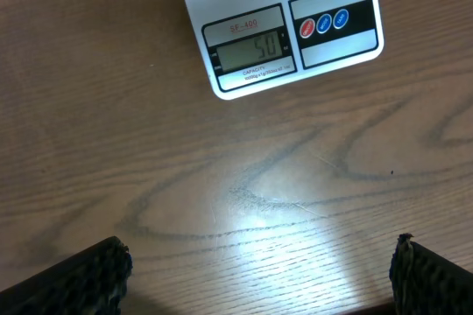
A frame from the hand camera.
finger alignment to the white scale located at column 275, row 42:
right by 1.0 centimetres and up by 5.5 centimetres
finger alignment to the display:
left by 1.3 centimetres and up by 4.7 centimetres
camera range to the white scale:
23.4 centimetres
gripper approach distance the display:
17.9 centimetres
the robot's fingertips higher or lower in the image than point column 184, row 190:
lower
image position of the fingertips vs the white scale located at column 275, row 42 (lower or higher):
lower
